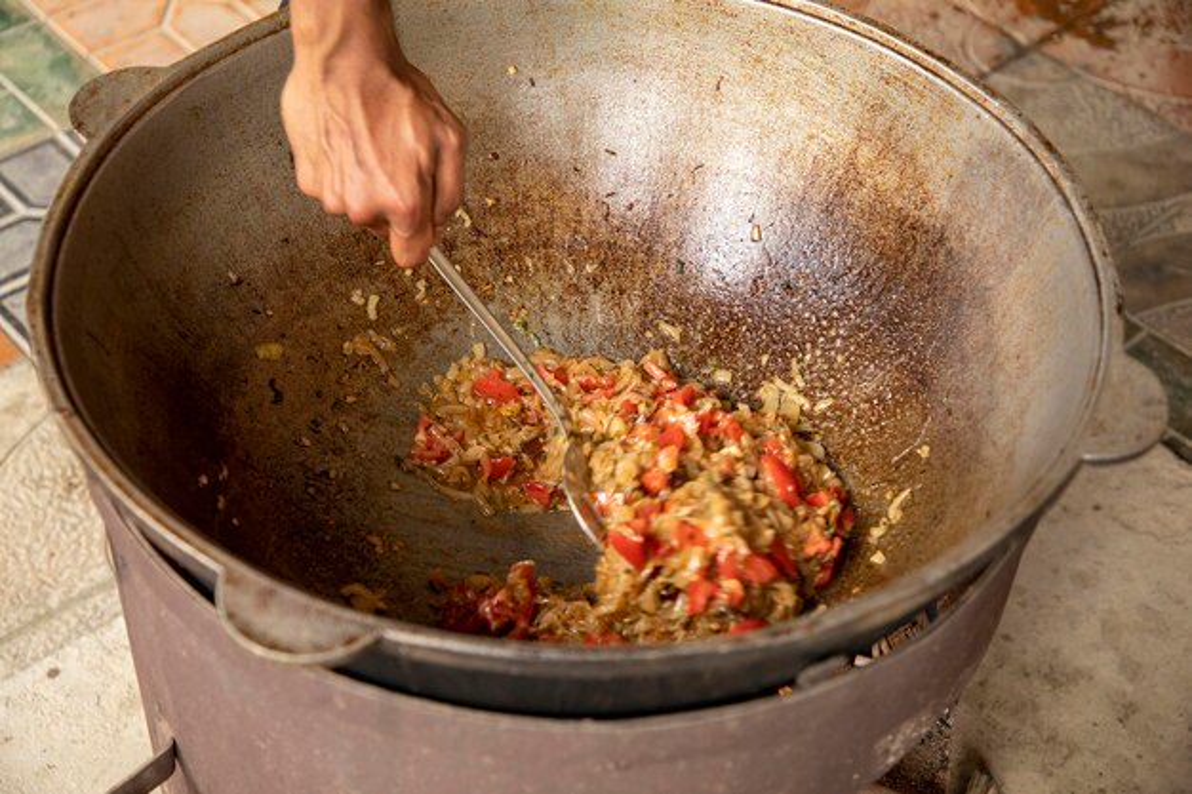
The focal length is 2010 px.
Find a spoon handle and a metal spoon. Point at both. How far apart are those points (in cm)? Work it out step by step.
Spoon handle: at (497, 334), depth ≈ 126.6 cm
Metal spoon: at (549, 398), depth ≈ 128.2 cm
Difference in the image plane ≈ 5.2 cm
Depth difference = 128.2 - 126.6 = 1.6 cm
Straight-line distance = √(difference in the image plane² + depth difference²) = √(5.2² + 1.6²) = 5.4 cm
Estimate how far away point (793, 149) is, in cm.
131.4
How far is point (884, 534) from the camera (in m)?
1.23
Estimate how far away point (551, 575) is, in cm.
125.8
